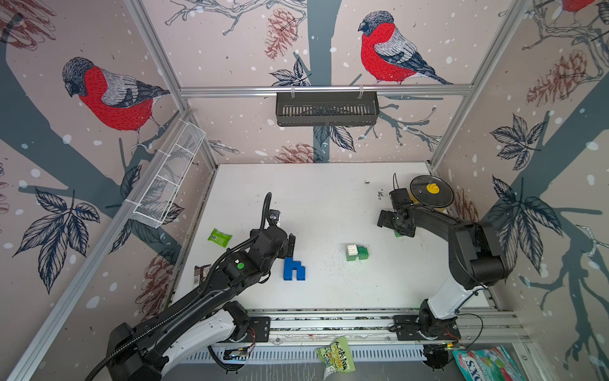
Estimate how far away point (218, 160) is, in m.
1.260
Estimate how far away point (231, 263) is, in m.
0.535
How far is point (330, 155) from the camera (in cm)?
124.2
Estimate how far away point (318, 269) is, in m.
0.874
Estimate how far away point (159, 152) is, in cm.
78.5
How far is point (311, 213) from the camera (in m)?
1.041
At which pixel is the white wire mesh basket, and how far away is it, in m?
(151, 210), 0.729 m
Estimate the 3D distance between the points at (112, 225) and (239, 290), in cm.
38.5
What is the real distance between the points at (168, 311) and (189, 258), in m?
0.514
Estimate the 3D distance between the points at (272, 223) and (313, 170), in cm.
64.5
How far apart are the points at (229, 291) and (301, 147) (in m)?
0.834
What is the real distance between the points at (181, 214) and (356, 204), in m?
0.782
